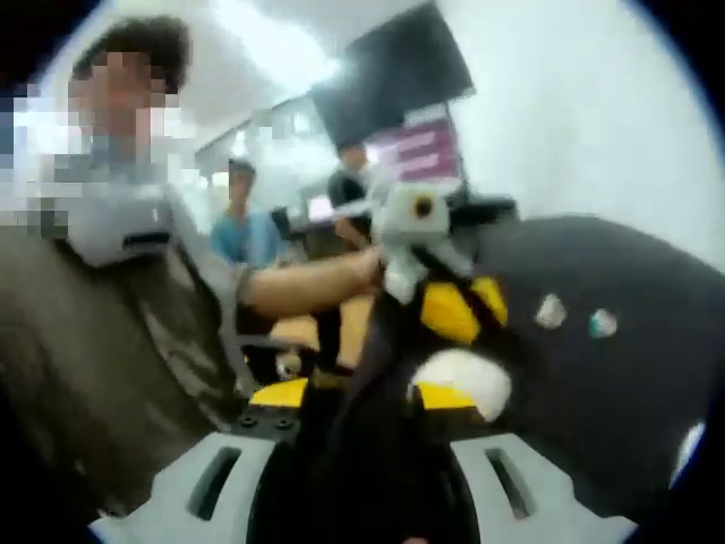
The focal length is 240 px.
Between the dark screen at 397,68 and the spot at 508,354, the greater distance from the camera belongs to the dark screen at 397,68.
